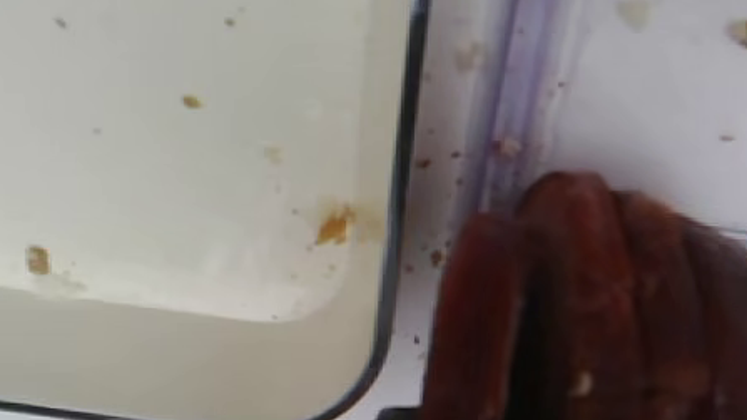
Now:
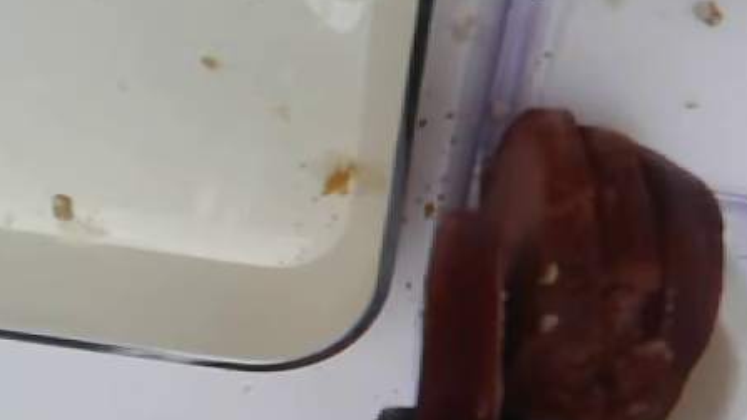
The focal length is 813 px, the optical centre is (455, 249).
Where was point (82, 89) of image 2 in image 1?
[54, 133]
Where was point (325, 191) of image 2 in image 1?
[319, 239]
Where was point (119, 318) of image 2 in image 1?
[95, 383]
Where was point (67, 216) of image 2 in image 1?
[43, 270]
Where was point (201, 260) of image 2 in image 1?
[188, 316]
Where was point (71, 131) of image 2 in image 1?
[43, 178]
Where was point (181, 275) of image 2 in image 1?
[165, 333]
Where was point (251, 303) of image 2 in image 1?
[241, 364]
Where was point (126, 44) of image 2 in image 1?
[99, 83]
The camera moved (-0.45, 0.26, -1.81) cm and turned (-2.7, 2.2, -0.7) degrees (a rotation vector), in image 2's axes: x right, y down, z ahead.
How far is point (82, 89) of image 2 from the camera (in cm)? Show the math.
Match in image 1: (54, 133)
Lens distortion: small
Without the rotation = (54, 133) rotated by (2.7, -2.2, 0.7) degrees = (13, 86)
Shift in x = 13 − 82 = -69 px
Pixels from centre = 13 − 455 = -442 px
Depth = (focal length × move right − pixels from centre × move ahead) ÷ shift = (813 × (-0.45) − (-442) × (-1.81)) ÷ (-69) = (-365.85 − 800.02) ÷ (-69) = -1165.87 ÷ (-69) = 16.9 cm
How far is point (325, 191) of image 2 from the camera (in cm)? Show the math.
Match in image 1: (319, 239)
Lens distortion: small
Without the rotation = (319, 239) rotated by (2.7, -2.2, 0.7) degrees = (287, 199)
Shift in x = 287 − 325 = -38 px
Pixels from centre = 287 − 455 = -168 px
Depth = (focal length × move right − pixels from centre × move ahead) ÷ shift = (813 × (-0.45) − (-168) × (-1.81)) ÷ (-38) = (-365.85 − 304.08) ÷ (-38) = -669.93 ÷ (-38) = 17.6 cm
